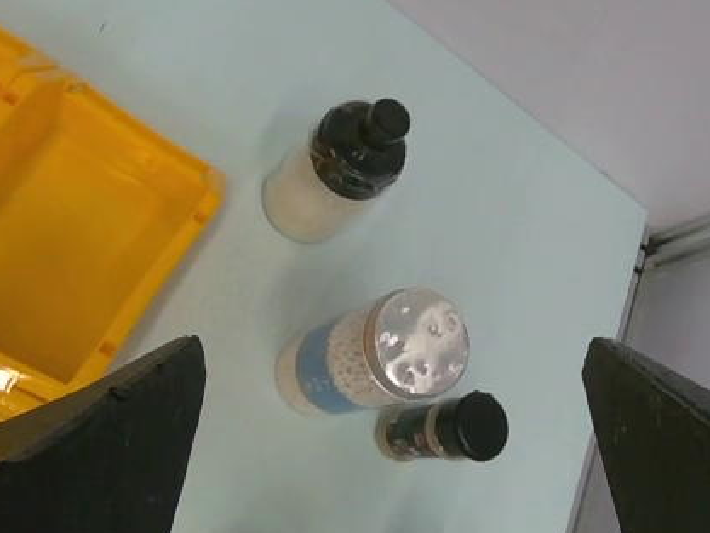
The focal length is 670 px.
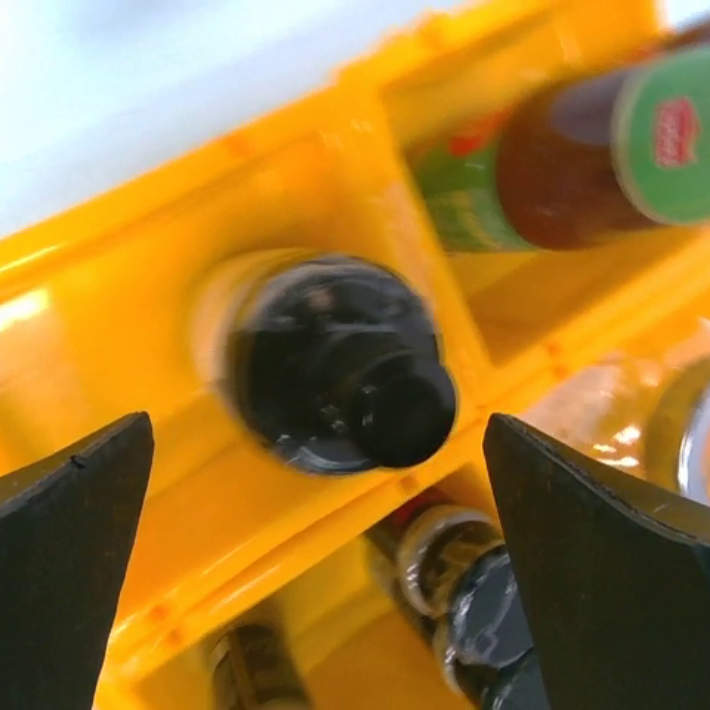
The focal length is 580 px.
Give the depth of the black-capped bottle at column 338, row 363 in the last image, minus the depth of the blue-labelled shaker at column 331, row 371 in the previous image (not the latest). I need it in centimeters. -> -25.4 cm
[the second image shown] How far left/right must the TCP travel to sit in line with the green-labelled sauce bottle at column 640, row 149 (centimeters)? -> 7.7 cm to the right
